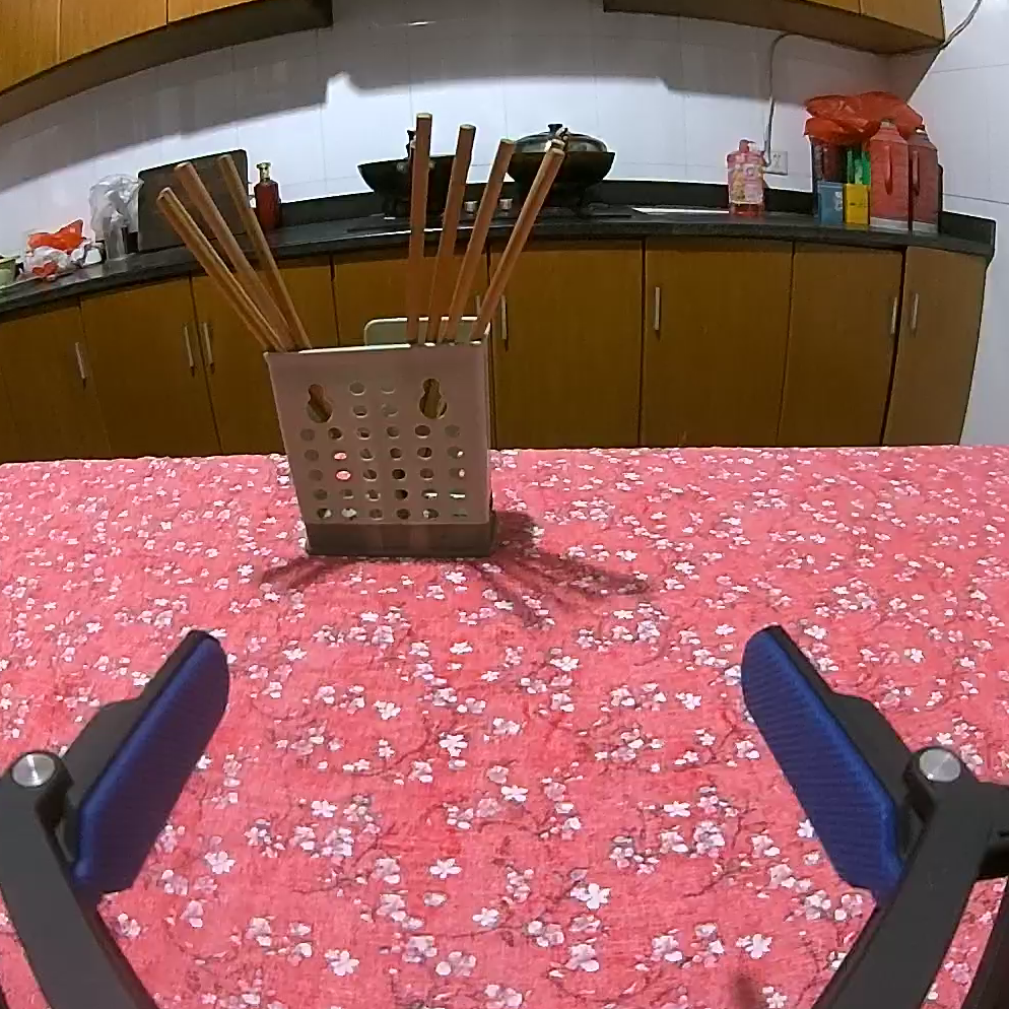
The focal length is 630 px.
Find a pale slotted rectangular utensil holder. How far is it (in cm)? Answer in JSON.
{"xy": [390, 477], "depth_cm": 38.6}
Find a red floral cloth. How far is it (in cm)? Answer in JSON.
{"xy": [486, 830], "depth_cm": 22.0}
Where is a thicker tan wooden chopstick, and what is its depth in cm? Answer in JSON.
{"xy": [266, 335], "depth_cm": 34.7}
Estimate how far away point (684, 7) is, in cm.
151.8
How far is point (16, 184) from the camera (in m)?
1.741
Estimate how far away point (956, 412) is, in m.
1.608
